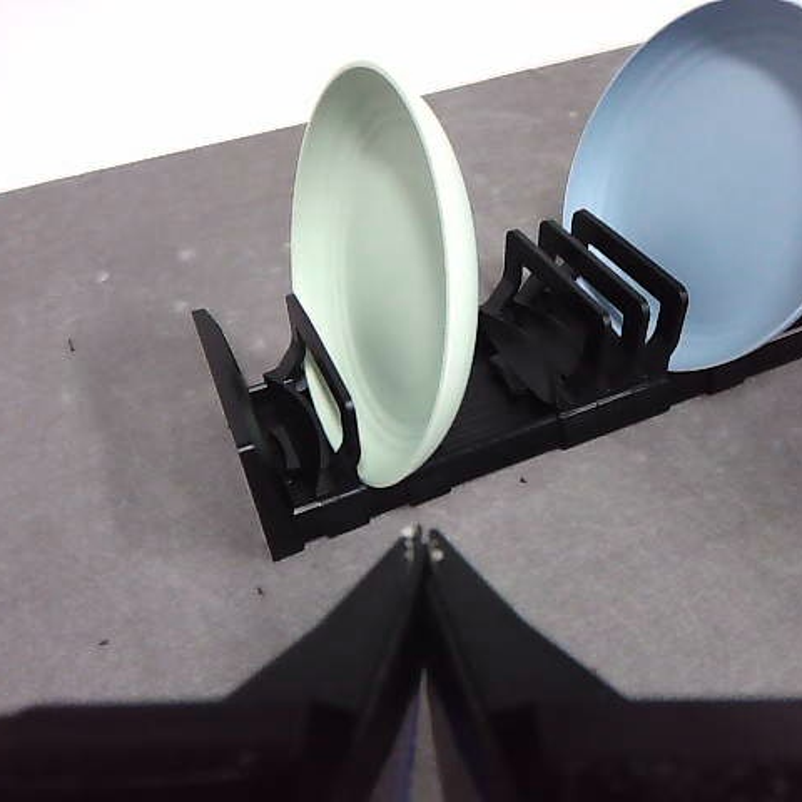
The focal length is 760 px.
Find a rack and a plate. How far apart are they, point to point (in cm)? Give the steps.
Rack: pixel (555, 380), depth ≈ 42.4 cm
Plate: pixel (727, 149), depth ≈ 43.3 cm
Gap across the image ≈ 16.4 cm
Depth gap = 43.3 − 42.4 = 0.9 cm
Distance = √(gap across the image² + depth gap²) = √(16.4² + 0.9²) = 16.4 cm
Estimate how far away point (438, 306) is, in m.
0.340
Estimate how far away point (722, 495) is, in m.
0.387
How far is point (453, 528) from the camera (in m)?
0.386
